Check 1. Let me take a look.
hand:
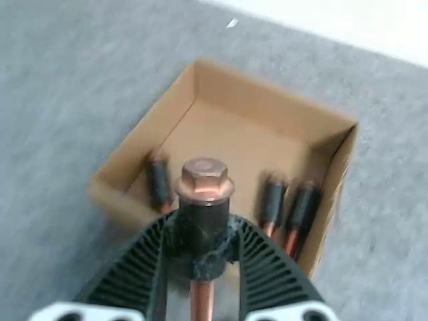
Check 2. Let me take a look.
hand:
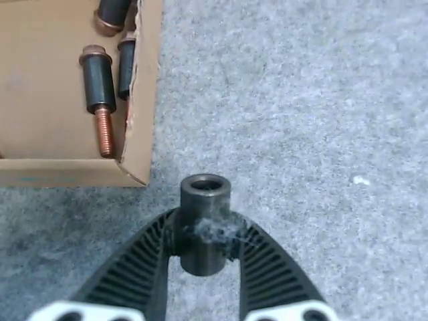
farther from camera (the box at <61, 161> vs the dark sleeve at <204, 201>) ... the box
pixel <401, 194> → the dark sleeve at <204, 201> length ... 0.137 meters
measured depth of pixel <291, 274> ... 0.090 meters
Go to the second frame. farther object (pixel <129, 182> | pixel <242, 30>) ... pixel <242, 30>
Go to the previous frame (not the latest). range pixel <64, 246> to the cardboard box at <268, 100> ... 0.208 meters
